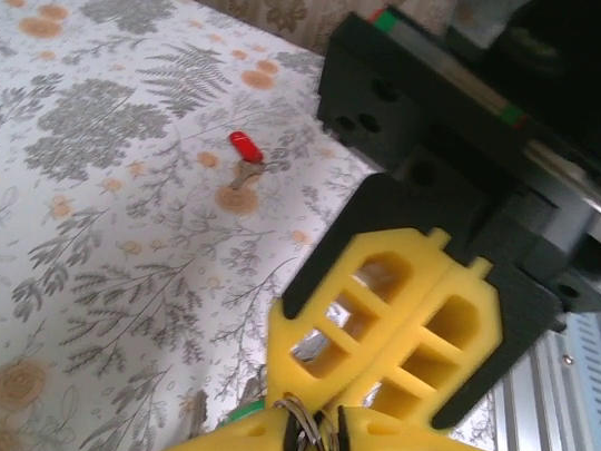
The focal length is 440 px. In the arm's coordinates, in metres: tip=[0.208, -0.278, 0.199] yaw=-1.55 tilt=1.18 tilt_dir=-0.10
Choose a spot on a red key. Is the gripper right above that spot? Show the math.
Red key: at (240, 139)
Where the gripper would land: (310, 434)
Error right in the image ≈ -0.025 m
Error up in the image ≈ 0.352 m
Image right, in the arm's axes = (cos(yaw), sin(yaw)) = (cos(-1.55), sin(-1.55)) = (0.021, -1.000)
Image up, in the arm's axes = (-sin(yaw), cos(yaw)) = (1.000, 0.021)
Move = error right × image right + error up × image up = -0.025 × (0.021, -1.000) + 0.352 × (1.000, 0.021) = (0.351, 0.032) m
Goal = tip + move = (0.208, -0.278) + (0.351, 0.032) = (0.559, -0.246) m
Length of the move = √(0.351² + 0.032²) = 0.352 m
Lined up (within 0.02 m)? 0.352 ≥ 0.02, so no
